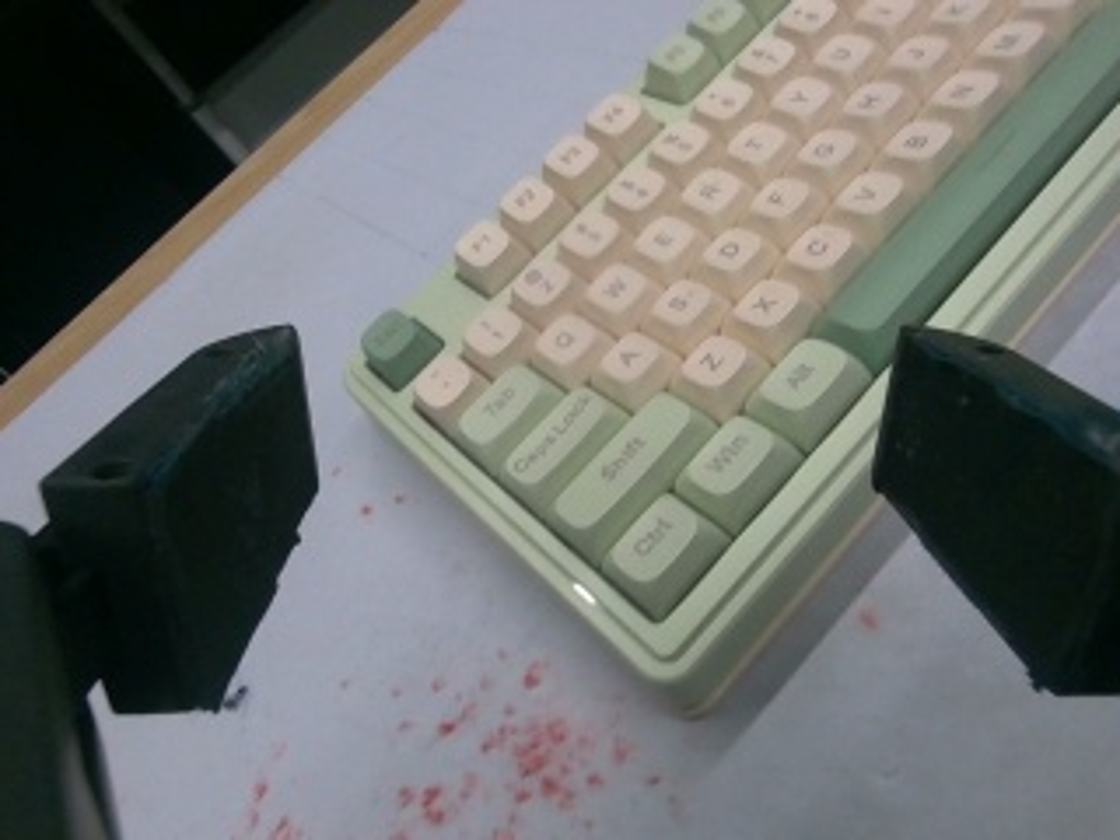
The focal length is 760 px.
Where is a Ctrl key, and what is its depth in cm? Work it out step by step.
Location: (663, 554)
Endpoints: (626, 596), (698, 515)
Size in the image = √((698 − 626)² + (596 − 515)²) = 108 px
Actual size ≈ 2.2 cm
Depth = focal length × actual size / size in the image = 760 × 2.2 / 108 = 15.5 cm
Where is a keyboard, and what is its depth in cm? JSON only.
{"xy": [859, 169], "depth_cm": 19.0}
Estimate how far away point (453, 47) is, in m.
0.391
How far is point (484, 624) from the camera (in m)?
0.193
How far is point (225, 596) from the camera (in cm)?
7.9
